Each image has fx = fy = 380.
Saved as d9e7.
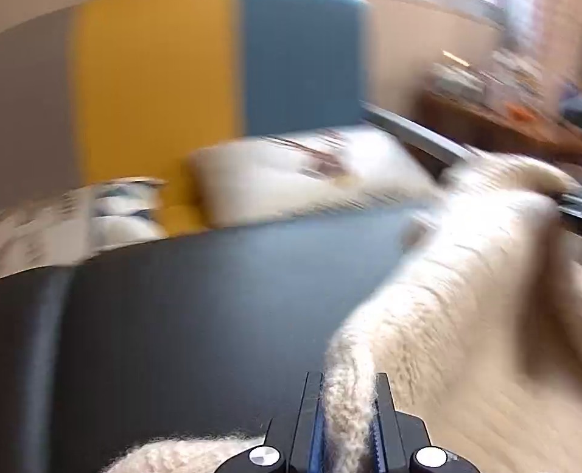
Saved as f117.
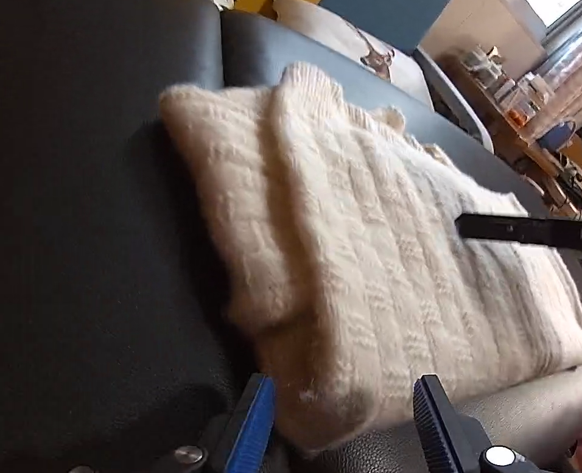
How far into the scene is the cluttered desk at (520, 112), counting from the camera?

~129.0 centimetres.

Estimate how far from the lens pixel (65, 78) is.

~20.1 centimetres.

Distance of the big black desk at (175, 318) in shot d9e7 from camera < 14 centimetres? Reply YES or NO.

NO.

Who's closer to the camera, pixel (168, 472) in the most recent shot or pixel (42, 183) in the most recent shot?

Pixel (168, 472) in the most recent shot.

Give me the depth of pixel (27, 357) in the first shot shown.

~26.4 centimetres.

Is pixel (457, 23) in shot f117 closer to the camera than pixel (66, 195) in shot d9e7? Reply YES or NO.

NO.

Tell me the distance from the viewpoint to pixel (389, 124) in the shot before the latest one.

~95.7 centimetres.

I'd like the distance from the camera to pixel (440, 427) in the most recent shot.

~8.4 centimetres.

